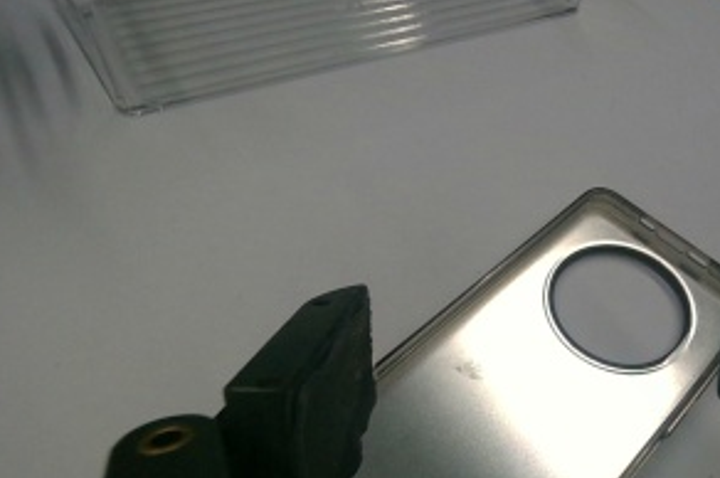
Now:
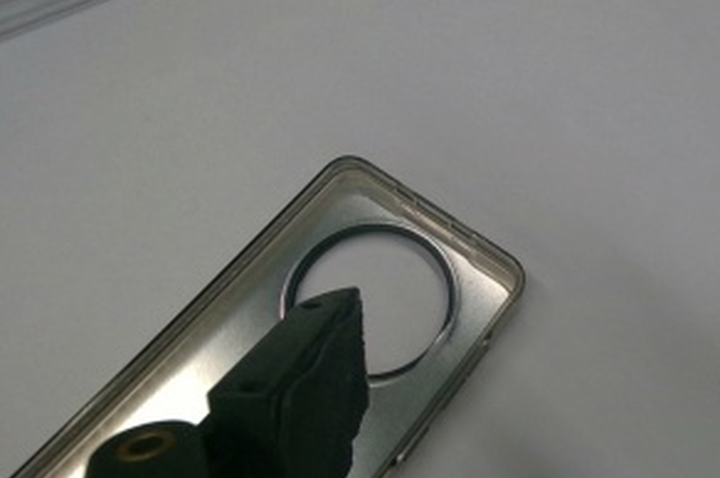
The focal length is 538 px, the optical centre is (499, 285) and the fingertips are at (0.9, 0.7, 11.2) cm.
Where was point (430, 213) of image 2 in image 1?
[668, 239]
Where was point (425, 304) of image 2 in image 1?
[663, 312]
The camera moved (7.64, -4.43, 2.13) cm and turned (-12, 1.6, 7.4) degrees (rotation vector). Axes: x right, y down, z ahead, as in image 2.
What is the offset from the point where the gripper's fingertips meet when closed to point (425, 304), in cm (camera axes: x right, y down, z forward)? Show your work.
Match in image 1: (663, 312)
Lens distortion: small
With the camera's turn undone = (663, 312) rotated by (12, -1.6, -7.4) degrees = (644, 178)
Parallax in x = 644 - 425 = 219 px
Pixels from centre = 644 - 499 = 145 px
Depth = (focal length · move right - pixels from centre · move ahead) / parallax = (538 · 7.64 - 145 · 2.13) / 219 = (4110.32 - 308.85) / 219 = 3801.47 / 219 = 17.4 cm
Right of the camera = (x - centre x) · depth / focal length = (425 - 499) · 17.4 / 538 = -2.4 cm
Down from the camera = (y - centre y) · depth / focal length = (304 - 285) · 17.4 / 538 = 0.6 cm
Offset = (right, down, depth) - fingertips = (-2.4, 0.6, 17.4) - (0.9, 0.7, 11.2) = (-3.3, -0.1, 6.2) cm
Between the fingers? no
